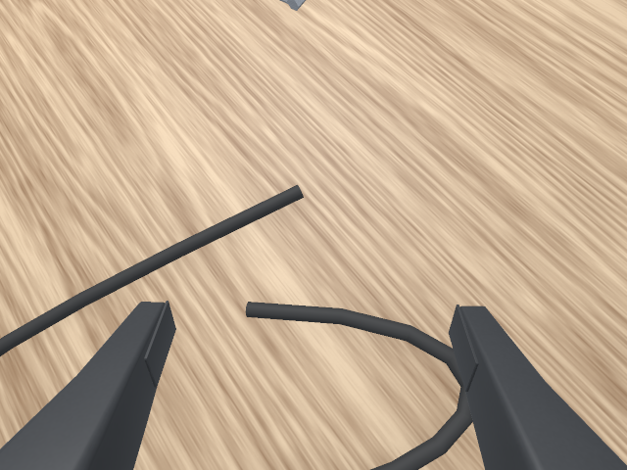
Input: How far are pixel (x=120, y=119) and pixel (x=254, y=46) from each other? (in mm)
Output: 77
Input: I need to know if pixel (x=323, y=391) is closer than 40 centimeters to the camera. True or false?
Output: True.
